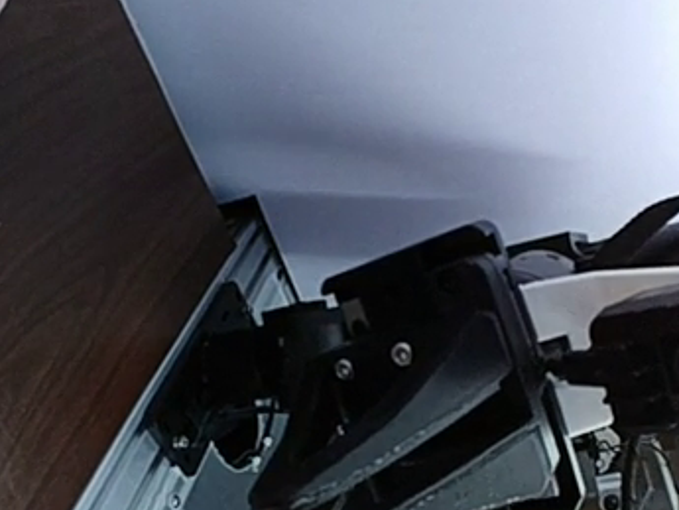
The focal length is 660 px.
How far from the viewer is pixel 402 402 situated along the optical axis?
161 mm

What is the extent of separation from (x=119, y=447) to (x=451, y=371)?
1.138 ft

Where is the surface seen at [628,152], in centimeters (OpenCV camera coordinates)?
(29.7, -10.5, 63.3)

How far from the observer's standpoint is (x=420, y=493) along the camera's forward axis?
0.16 metres

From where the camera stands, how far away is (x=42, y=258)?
0.41 metres

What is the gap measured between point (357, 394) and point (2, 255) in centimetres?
28.7

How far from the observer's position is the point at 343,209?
0.72 metres

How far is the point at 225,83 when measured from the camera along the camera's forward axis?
0.66m

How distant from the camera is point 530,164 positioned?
65.8 cm

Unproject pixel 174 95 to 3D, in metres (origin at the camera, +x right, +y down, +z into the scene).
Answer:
(-0.173, -0.170, 0.673)

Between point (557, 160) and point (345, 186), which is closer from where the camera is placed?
point (557, 160)

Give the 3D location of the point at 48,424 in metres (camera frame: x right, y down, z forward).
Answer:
(-0.184, 0.107, 0.383)

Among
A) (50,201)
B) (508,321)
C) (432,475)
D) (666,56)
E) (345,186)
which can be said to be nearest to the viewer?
(432,475)

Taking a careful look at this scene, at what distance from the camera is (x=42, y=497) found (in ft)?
1.18

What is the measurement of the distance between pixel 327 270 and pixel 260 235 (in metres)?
0.09

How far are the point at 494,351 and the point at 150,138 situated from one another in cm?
46.3

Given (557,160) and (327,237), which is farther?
(327,237)

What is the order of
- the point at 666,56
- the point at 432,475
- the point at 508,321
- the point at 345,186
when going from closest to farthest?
the point at 432,475
the point at 508,321
the point at 666,56
the point at 345,186

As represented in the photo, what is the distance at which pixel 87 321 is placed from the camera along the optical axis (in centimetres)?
44.1

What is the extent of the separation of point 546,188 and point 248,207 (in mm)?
322

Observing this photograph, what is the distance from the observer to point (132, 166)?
0.53 meters

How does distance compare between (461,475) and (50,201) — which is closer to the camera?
(461,475)

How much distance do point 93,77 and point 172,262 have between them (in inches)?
6.76
